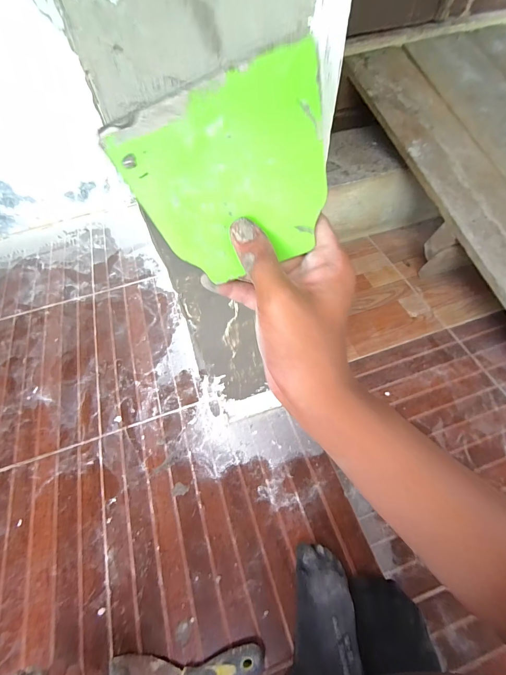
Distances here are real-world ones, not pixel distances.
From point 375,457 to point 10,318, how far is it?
3.062ft

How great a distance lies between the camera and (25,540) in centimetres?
50.9

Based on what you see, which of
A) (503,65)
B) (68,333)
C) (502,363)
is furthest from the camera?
(503,65)

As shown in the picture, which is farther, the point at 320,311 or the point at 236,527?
the point at 236,527

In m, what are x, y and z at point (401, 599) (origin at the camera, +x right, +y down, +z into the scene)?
(0.205, 0.361, 0.427)

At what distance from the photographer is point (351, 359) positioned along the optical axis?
703 mm

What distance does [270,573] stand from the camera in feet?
1.541

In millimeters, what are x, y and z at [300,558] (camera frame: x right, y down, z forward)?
(67, 312, 437)

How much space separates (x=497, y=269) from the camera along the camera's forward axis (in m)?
0.623

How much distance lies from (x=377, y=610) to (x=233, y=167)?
0.558 meters

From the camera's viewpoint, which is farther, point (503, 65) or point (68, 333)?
point (503, 65)

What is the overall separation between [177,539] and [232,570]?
101 mm

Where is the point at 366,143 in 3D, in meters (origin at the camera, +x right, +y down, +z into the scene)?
(0.324, -0.553, 0.881)

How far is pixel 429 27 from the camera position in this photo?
2.923 ft

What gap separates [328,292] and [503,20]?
1347mm

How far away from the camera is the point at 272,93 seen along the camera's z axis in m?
0.170

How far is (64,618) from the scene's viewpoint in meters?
0.453

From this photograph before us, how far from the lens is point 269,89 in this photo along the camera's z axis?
6.68 inches

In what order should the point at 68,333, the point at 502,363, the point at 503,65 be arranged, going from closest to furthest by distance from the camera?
the point at 502,363 < the point at 68,333 < the point at 503,65

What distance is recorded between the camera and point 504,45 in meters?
0.853

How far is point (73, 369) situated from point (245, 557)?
52.5 centimetres

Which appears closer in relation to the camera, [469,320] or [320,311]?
[320,311]

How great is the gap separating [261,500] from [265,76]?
1.804 feet
